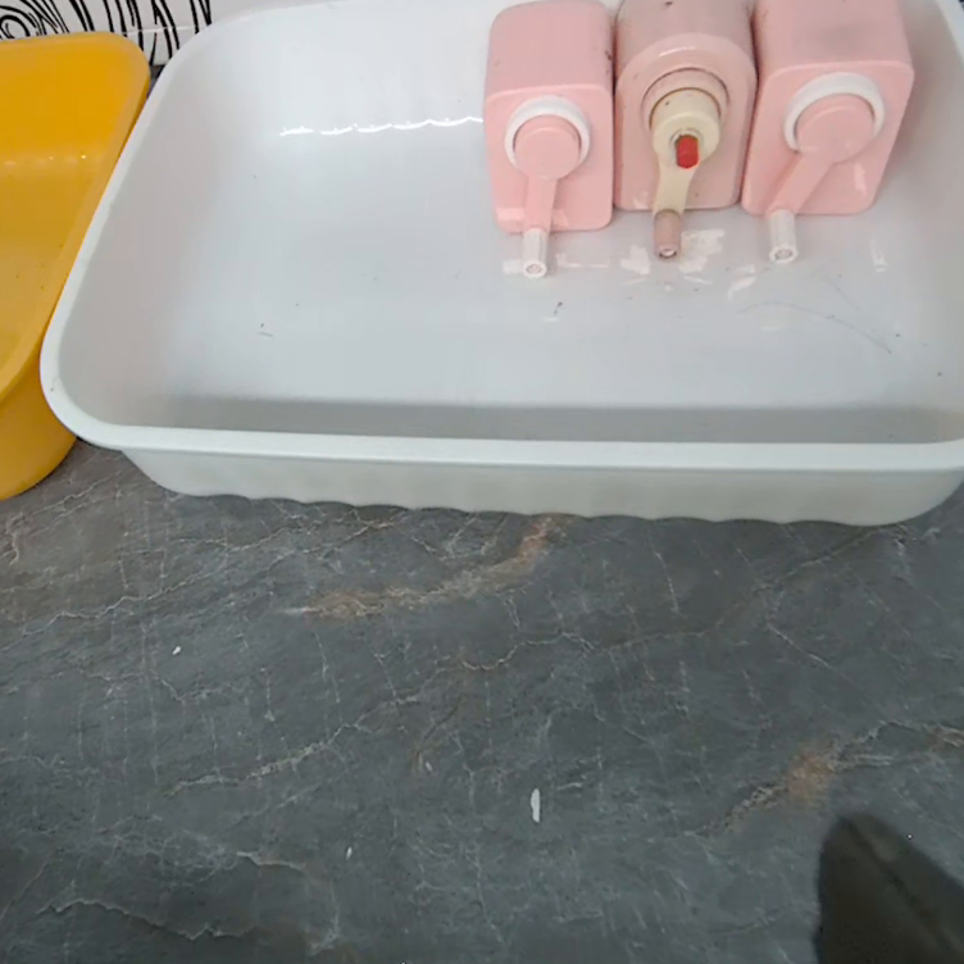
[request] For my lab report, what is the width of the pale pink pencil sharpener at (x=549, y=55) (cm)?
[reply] 5.3
